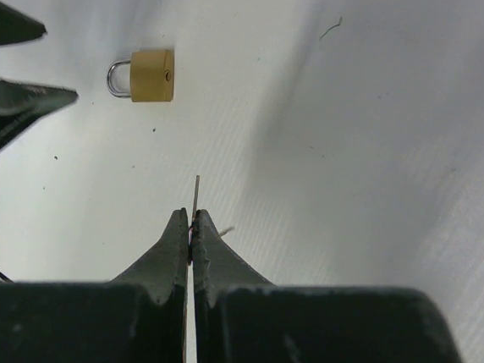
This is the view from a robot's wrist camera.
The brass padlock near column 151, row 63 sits 261 millimeters from the camera.
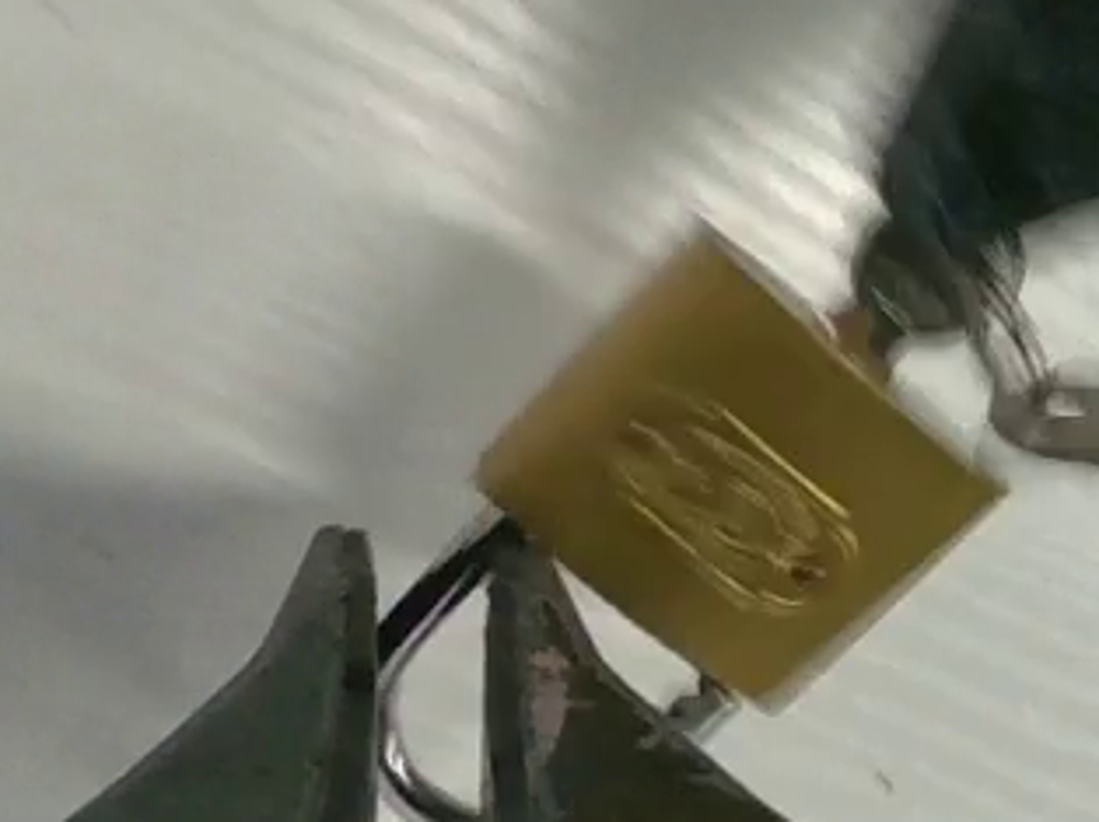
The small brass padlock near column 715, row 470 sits 128 millimeters from the camera.
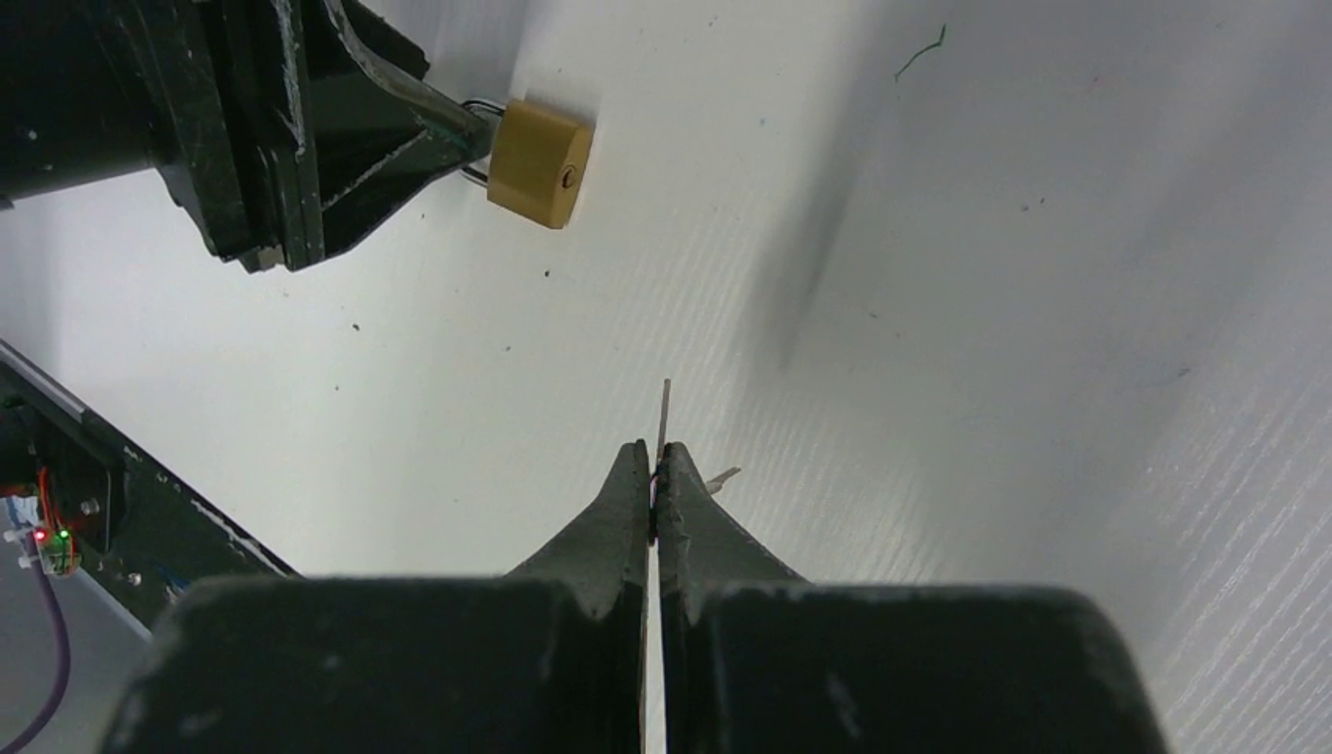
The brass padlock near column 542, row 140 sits 223 millimeters from the camera.
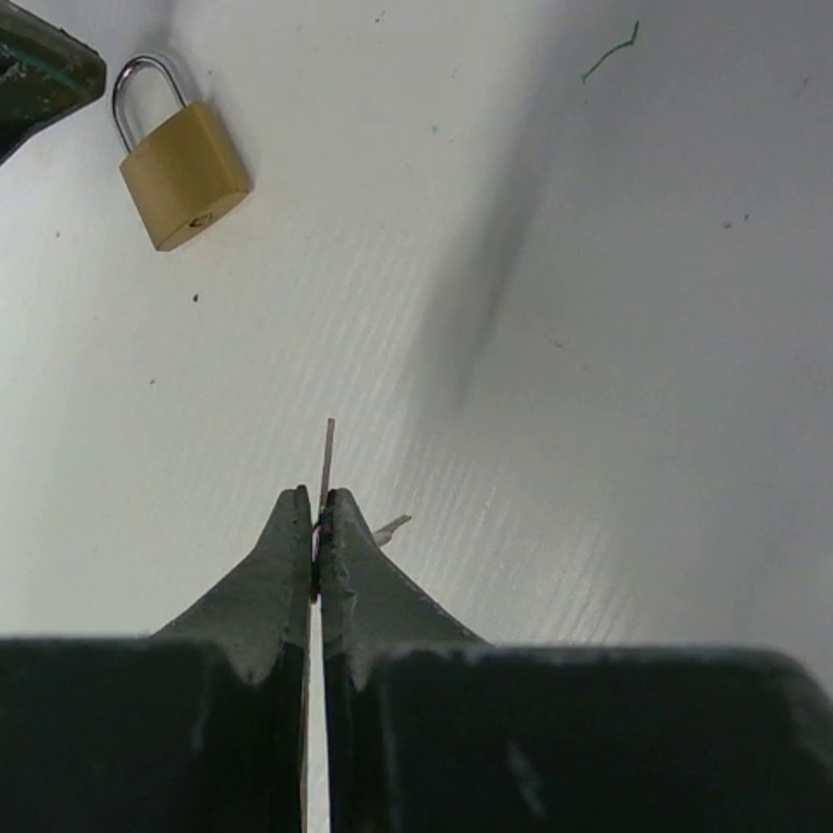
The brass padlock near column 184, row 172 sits 225 millimeters from the camera.
